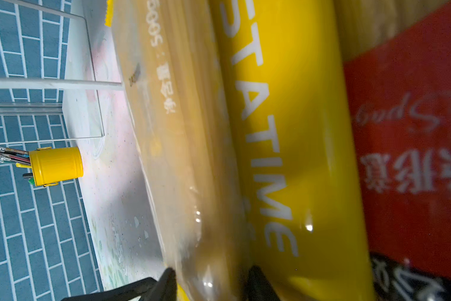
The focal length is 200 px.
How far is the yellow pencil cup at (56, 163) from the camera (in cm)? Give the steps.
True size ≈ 8.8 cm
Opposite edges: (53, 149), (60, 181)
Size in the image = √((60 - 53)² + (181 - 149)²) = 33 px
Distance = focal length × true size / size in the image = 200 × 8.8 / 33 = 53.3 cm
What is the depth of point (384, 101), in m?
0.061
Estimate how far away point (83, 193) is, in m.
0.670
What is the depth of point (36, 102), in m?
0.726
